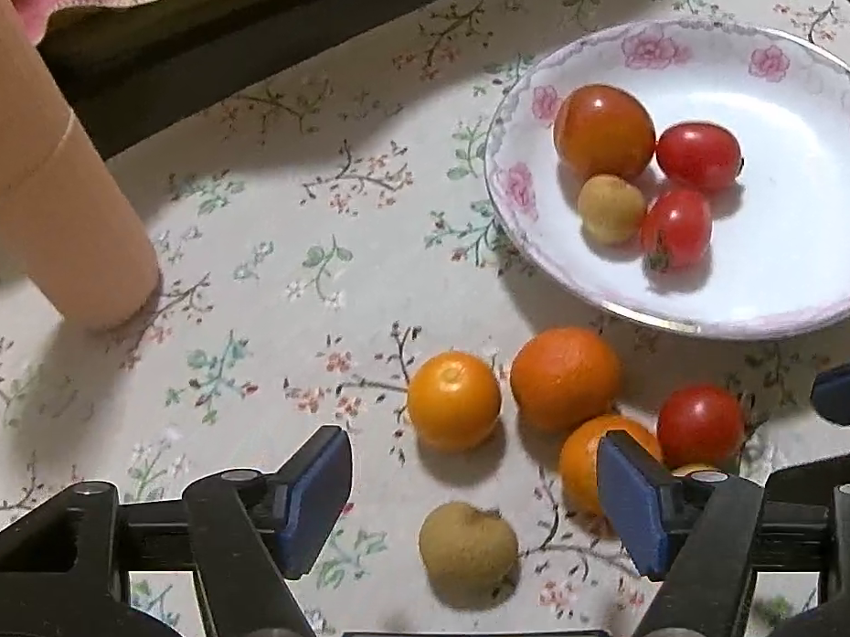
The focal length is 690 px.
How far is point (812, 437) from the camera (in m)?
0.21
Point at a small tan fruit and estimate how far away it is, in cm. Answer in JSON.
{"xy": [609, 207], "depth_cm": 25.4}
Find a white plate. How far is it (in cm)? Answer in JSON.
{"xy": [823, 224], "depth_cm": 25.7}
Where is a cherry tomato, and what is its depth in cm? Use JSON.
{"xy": [695, 153], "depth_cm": 25.9}
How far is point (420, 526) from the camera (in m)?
0.22
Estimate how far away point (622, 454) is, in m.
0.13
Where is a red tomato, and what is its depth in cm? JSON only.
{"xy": [700, 421], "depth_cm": 20.2}
